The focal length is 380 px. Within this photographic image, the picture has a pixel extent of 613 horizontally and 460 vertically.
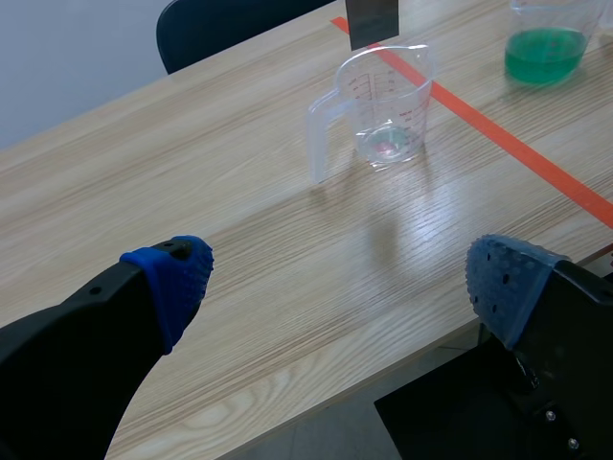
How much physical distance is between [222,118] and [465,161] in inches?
12.60

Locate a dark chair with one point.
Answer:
[221,23]

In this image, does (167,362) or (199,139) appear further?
(199,139)

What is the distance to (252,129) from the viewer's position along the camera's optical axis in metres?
0.484

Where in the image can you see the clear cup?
(383, 106)

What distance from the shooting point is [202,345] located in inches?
12.41

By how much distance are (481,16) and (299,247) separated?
17.36 inches

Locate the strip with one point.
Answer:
(522, 152)

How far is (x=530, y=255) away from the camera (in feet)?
0.282

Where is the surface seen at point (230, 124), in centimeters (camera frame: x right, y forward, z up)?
(-10.5, 50.2, 15.1)

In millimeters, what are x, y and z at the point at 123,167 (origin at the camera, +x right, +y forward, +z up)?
(-248, 499, 94)

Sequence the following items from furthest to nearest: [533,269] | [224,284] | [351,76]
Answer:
[351,76], [224,284], [533,269]

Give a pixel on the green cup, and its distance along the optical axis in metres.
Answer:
(546, 43), 0.378 metres

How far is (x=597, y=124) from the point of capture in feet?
1.187

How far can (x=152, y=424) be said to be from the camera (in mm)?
285

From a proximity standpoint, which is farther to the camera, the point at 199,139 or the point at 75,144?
the point at 75,144

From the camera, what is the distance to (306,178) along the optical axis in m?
0.408

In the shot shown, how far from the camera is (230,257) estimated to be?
366 mm

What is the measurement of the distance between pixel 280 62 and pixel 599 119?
0.417m

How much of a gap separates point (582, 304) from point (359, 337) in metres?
0.226

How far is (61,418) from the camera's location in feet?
0.213
